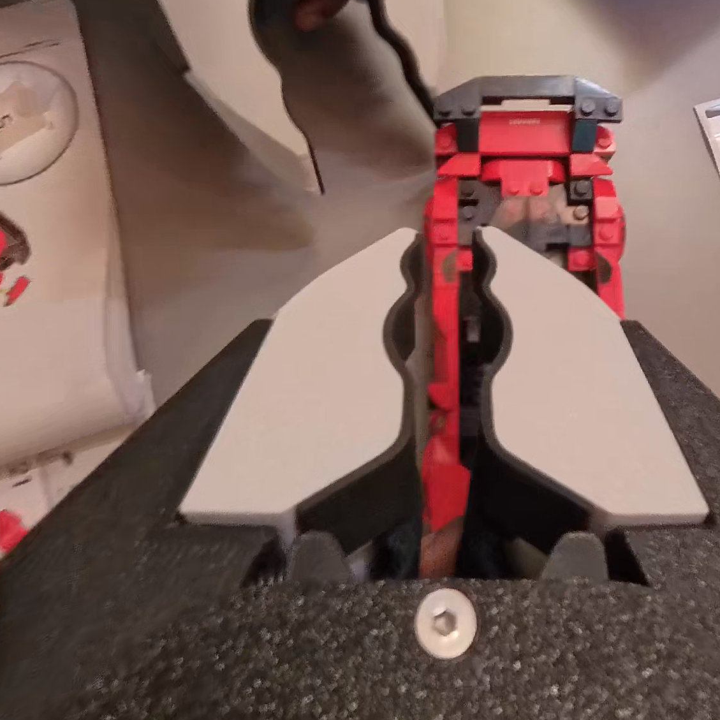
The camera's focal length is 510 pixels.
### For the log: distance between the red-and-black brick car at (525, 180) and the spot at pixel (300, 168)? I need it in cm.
7.8 cm.

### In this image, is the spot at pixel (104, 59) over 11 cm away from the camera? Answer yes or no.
Yes.

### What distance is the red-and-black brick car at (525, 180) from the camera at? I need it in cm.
16.5 cm.

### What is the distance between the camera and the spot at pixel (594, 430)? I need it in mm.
72 mm.

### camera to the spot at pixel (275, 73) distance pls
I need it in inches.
6.2 in.

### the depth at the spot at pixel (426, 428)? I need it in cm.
19.5 cm.

